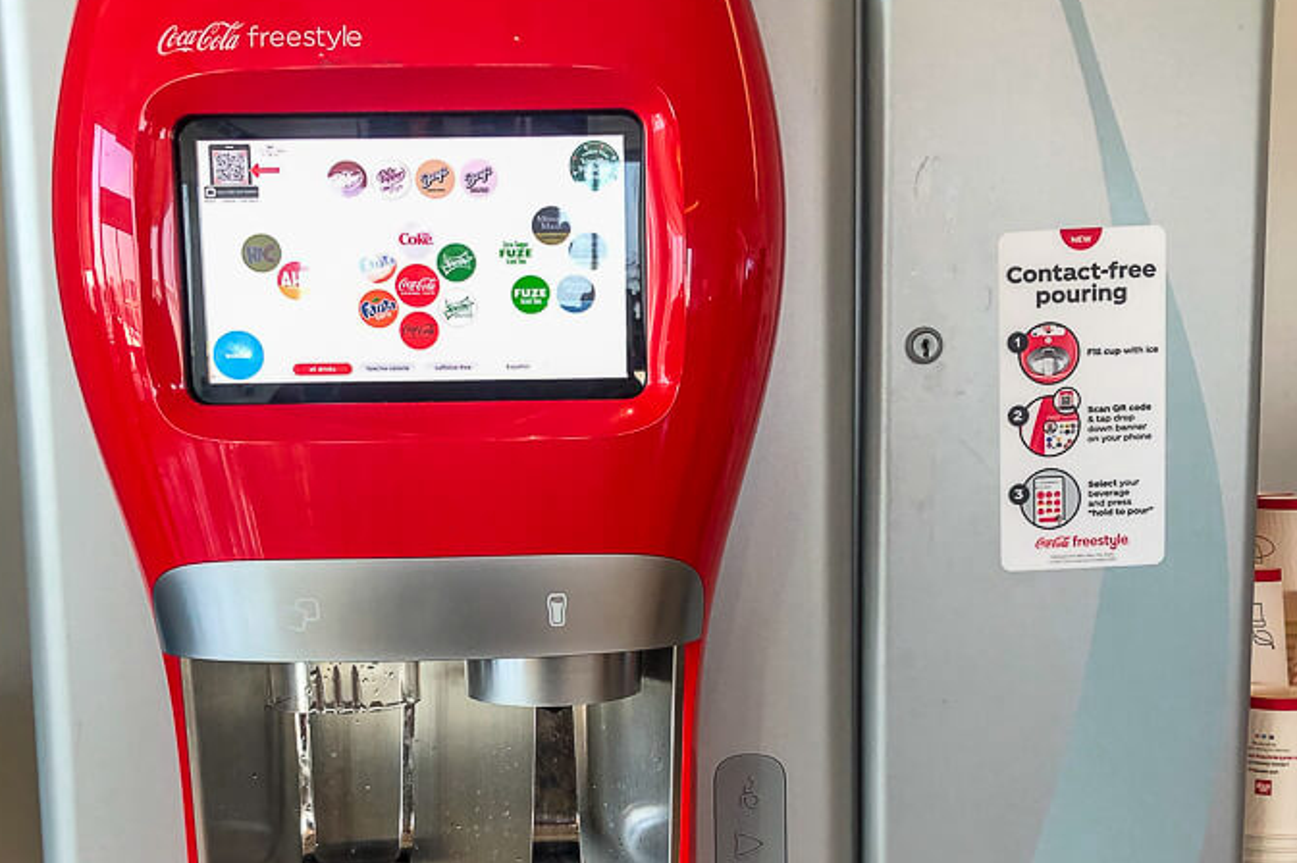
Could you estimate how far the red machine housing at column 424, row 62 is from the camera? The red machine housing at column 424, row 62 sits about 1.665 metres away.
